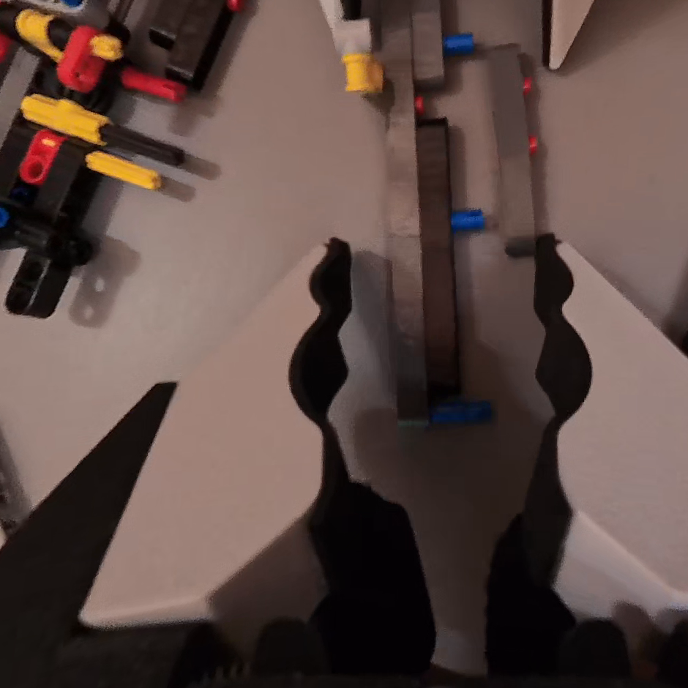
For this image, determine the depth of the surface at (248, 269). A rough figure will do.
0.16 metres.

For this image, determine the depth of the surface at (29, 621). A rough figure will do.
0.07 metres.

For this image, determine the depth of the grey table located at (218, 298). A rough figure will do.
0.17 metres.

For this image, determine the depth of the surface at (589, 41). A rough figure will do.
0.15 metres.

